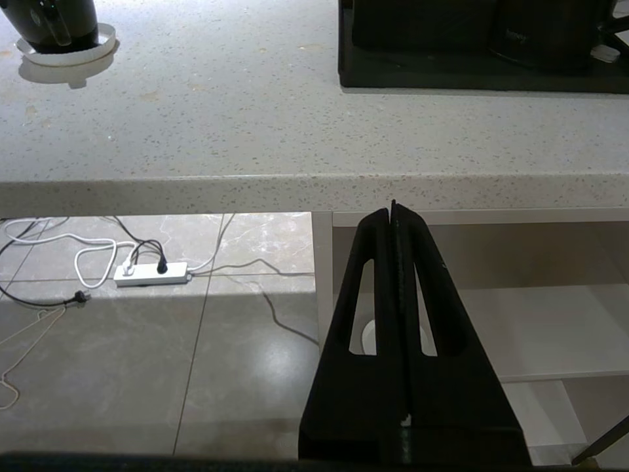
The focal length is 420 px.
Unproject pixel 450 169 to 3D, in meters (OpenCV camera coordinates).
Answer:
(0.112, -0.055, 0.336)

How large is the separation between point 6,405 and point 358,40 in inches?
46.40

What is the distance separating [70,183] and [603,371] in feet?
2.37

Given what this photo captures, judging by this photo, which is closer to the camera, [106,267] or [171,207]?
[171,207]

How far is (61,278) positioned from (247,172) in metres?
1.24

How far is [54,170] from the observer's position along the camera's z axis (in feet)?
1.16

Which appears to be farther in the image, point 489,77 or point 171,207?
point 489,77

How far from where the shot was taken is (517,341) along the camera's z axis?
2.076 feet

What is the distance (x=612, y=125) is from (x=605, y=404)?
2.137ft

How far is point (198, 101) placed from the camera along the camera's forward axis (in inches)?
16.74

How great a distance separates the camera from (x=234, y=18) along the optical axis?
57.9 cm

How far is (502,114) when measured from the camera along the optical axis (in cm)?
39.3

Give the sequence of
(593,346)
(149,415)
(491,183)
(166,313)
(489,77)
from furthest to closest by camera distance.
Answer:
(166,313), (149,415), (593,346), (489,77), (491,183)

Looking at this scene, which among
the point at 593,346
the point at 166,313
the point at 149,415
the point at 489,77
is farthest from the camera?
the point at 166,313

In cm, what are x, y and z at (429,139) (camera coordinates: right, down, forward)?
(10.3, -8.5, 36.4)

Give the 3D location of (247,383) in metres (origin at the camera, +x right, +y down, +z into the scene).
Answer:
(-0.164, 0.371, 1.079)

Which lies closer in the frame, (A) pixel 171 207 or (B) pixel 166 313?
(A) pixel 171 207

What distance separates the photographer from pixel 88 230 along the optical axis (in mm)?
1469

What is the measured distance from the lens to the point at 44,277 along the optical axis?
135.2 centimetres

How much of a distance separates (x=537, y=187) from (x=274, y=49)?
0.34 metres

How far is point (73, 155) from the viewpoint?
0.37 m

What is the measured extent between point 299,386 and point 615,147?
898 millimetres

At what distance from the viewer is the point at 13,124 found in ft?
1.33
